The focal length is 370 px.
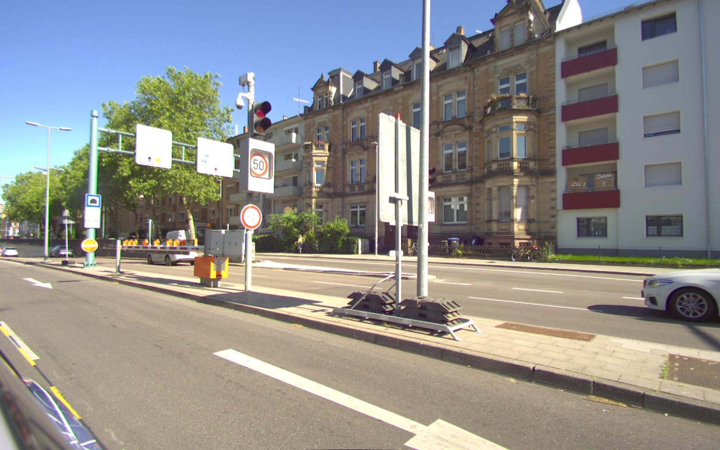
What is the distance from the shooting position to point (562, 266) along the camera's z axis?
1959 centimetres

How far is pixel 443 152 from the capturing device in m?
29.8

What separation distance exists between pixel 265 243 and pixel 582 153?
94.4 feet

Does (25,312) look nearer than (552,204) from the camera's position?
Yes

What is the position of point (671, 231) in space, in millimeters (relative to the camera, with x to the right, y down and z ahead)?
(17313, 419, 20451)

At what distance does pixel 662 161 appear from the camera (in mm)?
20522

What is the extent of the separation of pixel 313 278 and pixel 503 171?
15.3m

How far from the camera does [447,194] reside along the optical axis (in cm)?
2901

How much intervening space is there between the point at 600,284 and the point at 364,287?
8.39 meters

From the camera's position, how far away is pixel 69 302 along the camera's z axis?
874 cm

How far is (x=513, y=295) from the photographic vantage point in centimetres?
1053

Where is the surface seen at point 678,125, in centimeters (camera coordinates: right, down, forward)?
(1761, -519, 2034)

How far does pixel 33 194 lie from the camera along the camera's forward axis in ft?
244

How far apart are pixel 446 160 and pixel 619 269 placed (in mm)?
16263

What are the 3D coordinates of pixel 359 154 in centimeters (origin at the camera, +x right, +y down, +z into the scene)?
(51, -635, 3521)

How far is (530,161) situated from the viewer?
2399cm

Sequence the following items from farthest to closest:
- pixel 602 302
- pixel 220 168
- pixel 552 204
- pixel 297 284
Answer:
1. pixel 552 204
2. pixel 220 168
3. pixel 297 284
4. pixel 602 302

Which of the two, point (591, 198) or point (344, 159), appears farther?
point (344, 159)

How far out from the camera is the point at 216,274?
32.8 feet

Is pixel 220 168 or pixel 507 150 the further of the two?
pixel 507 150

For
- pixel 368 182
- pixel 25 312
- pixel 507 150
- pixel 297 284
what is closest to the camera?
pixel 25 312

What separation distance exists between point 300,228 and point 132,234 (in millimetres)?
45458

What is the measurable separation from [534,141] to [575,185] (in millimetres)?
3784
